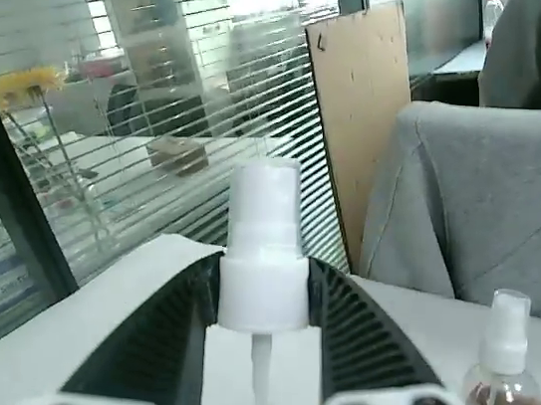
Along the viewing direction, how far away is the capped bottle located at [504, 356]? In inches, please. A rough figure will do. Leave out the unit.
9

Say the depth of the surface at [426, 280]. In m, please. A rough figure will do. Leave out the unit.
0.48

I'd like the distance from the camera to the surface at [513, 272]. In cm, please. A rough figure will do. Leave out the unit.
41

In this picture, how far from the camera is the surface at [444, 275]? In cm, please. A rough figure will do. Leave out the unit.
46

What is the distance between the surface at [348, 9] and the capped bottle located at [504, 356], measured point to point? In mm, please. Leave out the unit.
1053

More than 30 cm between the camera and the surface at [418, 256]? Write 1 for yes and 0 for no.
1

